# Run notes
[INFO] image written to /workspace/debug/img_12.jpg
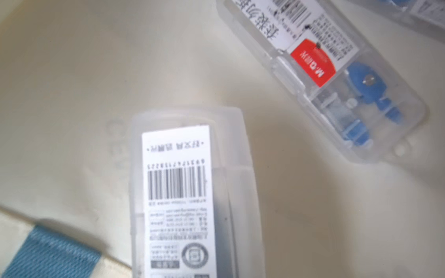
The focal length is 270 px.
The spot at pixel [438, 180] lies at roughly 15.8 cm from the camera.
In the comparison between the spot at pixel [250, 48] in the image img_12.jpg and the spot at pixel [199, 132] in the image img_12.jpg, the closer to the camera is the spot at pixel [199, 132] in the image img_12.jpg.
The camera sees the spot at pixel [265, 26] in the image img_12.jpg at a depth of 14.8 cm.
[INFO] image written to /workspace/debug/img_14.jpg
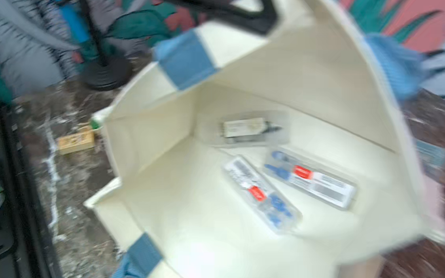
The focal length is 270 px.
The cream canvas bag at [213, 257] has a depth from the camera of 31.7 cm.
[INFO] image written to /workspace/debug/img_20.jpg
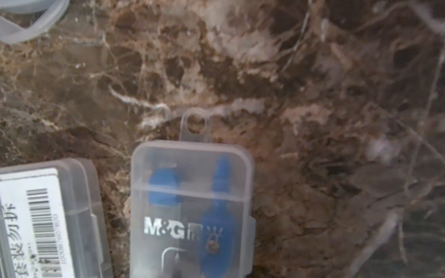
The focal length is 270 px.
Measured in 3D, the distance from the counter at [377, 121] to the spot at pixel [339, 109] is 1.2 cm.
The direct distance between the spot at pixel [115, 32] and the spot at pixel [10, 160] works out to 7.7 cm.
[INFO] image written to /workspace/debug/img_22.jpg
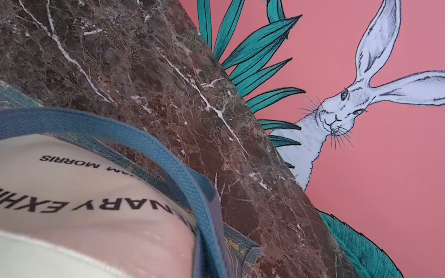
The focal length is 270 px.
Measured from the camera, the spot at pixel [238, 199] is 46.1 cm away.
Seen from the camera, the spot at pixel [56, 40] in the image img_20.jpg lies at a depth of 11.1 cm.
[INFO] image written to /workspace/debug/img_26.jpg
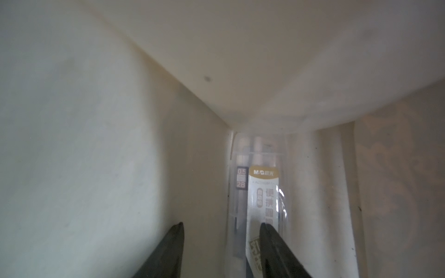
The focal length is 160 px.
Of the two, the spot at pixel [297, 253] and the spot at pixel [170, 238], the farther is the spot at pixel [297, 253].
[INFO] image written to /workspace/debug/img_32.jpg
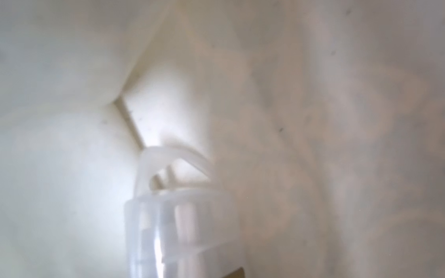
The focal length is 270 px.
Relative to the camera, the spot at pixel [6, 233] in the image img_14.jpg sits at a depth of 33.5 cm.
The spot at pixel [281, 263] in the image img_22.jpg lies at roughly 43.4 cm from the camera.
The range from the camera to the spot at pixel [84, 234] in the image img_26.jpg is 6.1 cm.
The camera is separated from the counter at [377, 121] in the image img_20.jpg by 9.1 cm.
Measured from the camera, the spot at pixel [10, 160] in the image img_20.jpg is 11.8 cm away.
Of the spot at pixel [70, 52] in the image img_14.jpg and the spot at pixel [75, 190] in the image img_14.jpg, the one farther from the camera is the spot at pixel [70, 52] in the image img_14.jpg.
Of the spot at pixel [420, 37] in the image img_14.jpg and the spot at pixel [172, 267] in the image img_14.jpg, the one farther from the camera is the spot at pixel [420, 37] in the image img_14.jpg.
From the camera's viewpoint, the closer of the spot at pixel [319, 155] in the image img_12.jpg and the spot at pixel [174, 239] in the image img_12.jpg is the spot at pixel [174, 239] in the image img_12.jpg.
